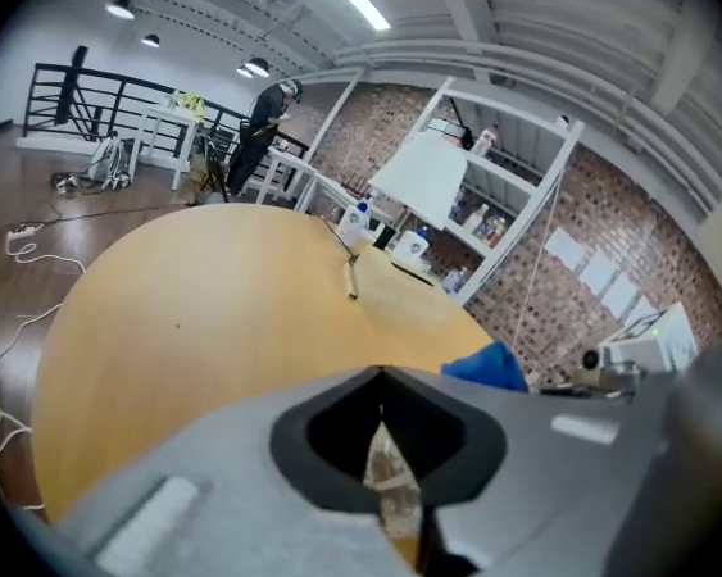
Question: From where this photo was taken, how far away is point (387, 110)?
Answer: 177.2 cm

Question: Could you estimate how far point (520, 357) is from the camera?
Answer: 121.5 cm

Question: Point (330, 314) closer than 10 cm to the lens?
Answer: nope

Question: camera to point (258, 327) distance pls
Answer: 21.6 cm

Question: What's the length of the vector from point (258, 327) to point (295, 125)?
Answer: 416.4 cm

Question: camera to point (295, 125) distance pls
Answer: 279.6 cm

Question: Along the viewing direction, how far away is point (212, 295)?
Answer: 20.7 cm

